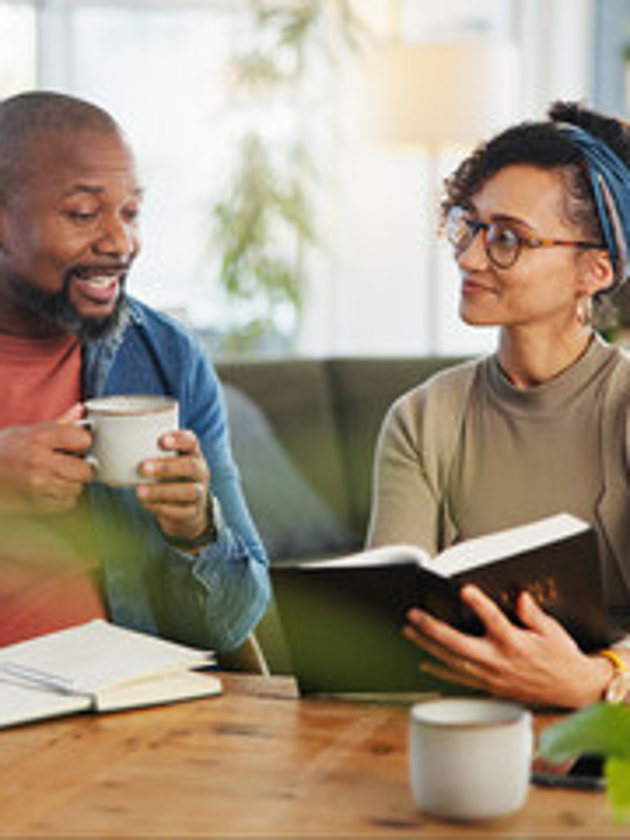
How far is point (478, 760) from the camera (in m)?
1.433
